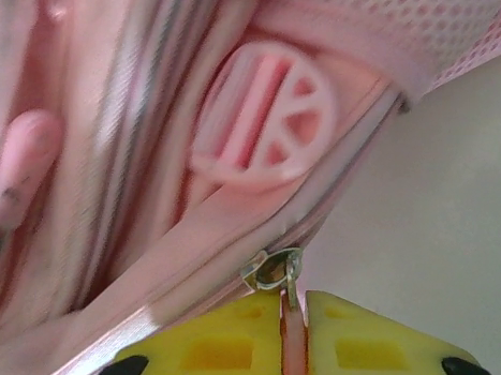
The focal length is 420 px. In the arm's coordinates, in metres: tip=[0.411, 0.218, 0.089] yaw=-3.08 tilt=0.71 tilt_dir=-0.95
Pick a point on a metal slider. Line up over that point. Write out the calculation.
Metal slider: at (274, 268)
Spot straight below the gripper: (373, 271)
Offset right in the image ≈ -0.003 m
Offset up in the image ≈ 0.010 m
Image right, in the arm's axes = (cos(yaw), sin(yaw)) = (cos(-3.08), sin(-3.08)) = (-0.998, -0.062)
Image up, in the arm's axes = (-sin(yaw), cos(yaw)) = (0.062, -0.998)
Move = offset right * image right + offset up * image up = -0.003 * (-0.998, -0.062) + 0.010 * (0.062, -0.998) = (0.004, -0.010) m
Goal = tip + move = (0.411, 0.218) + (0.004, -0.010) = (0.415, 0.208) m
Length of the move = sqrt(0.004^2 + (-0.010)^2) = 0.011 m
Lined up before moving (within 0.02 m)? 0.011 < 0.02, so yes
